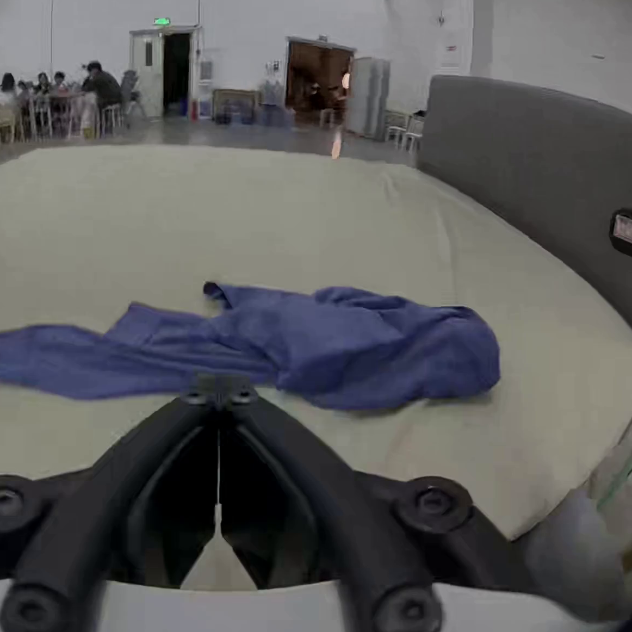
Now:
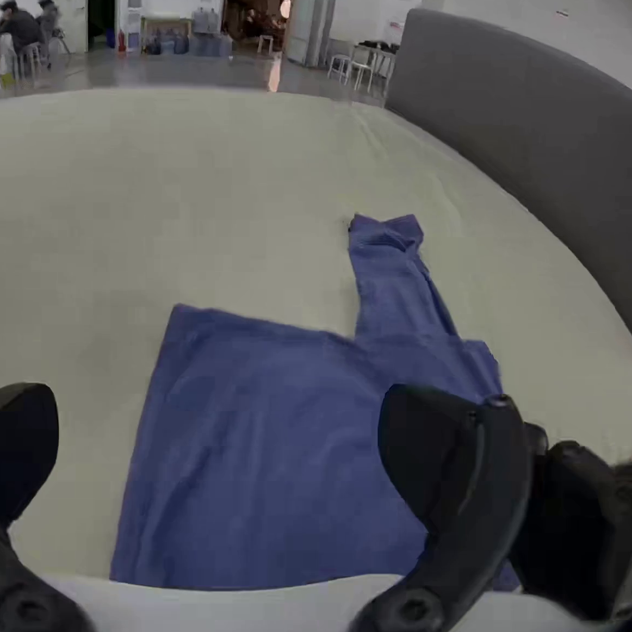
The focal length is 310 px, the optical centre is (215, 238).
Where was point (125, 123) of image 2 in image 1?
[203, 167]
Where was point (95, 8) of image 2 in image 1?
[171, 77]
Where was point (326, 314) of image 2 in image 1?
[320, 262]
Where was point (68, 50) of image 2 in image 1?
[146, 114]
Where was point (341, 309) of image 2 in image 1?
[331, 262]
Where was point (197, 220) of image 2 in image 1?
[248, 218]
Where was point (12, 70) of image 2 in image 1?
[95, 126]
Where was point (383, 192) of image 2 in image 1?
[385, 216]
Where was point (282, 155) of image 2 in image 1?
[313, 192]
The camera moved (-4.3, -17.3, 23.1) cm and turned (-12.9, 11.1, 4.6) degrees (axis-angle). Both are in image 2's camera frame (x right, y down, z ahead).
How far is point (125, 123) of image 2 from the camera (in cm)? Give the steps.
Match in image 1: (203, 167)
Lens distortion: too large to triangulate
Depth ≈ 71.8 cm
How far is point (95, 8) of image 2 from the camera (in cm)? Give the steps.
Match in image 1: (171, 77)
Lens distortion: too large to triangulate
Depth ≈ 507.0 cm
